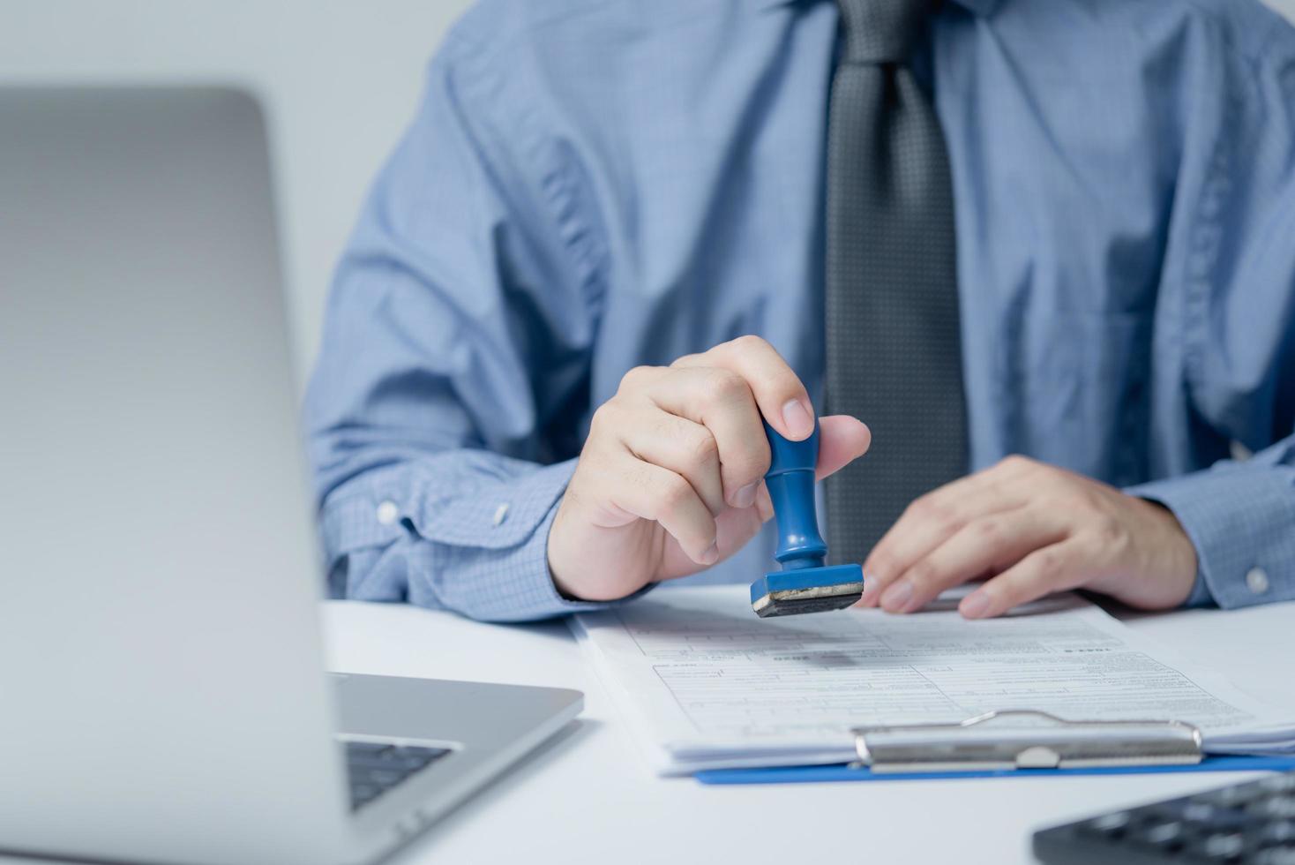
Give me a length estimate for the metal clipboard clip at column 1024, row 743. Answer in centimetres.
14.3cm

Can u tell how long the blue rubber stamp at column 800, row 539 is
Answer in centimetres.
8.1cm

